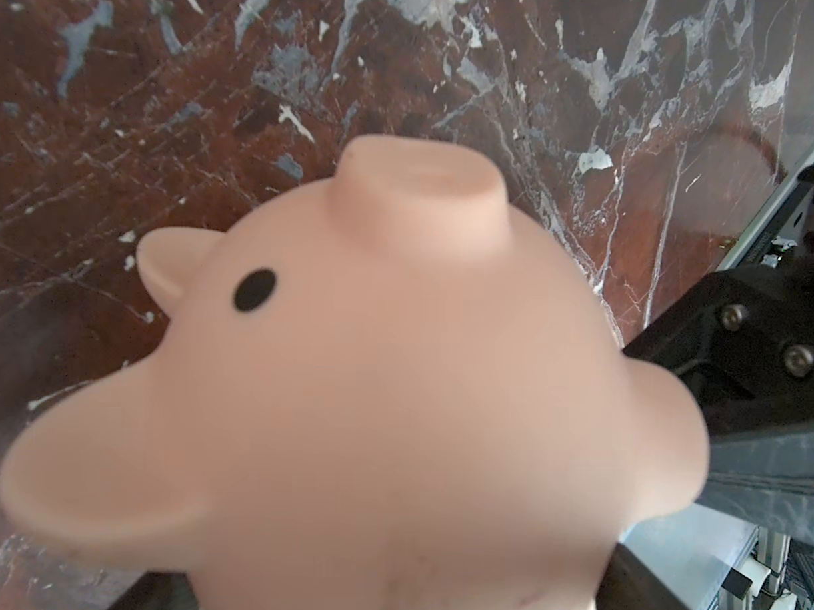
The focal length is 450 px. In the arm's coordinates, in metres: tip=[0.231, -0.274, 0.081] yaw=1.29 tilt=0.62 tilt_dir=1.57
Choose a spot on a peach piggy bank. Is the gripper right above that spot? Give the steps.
Peach piggy bank: pixel (387, 442)
Where the gripper would land: (396, 568)
Error right in the picture ≈ -0.014 m
Error up in the picture ≈ 0.044 m
Picture right, in the arm's axes = (cos(yaw), sin(yaw)) = (cos(1.29), sin(1.29)) = (0.277, 0.961)
Picture up, in the arm's axes = (-sin(yaw), cos(yaw)) = (-0.961, 0.277)
Move = error right · picture right + error up · picture up = -0.014 · (0.277, 0.961) + 0.044 · (-0.961, 0.277) = (-0.046, -0.001) m
Target = tip + move = (0.231, -0.274) + (-0.046, -0.001) = (0.185, -0.275) m
Length of the move = √((-0.046)² + (-0.001)²) = 0.046 m
Lined up (within 0.02 m)? 0.046 ≥ 0.02, so no
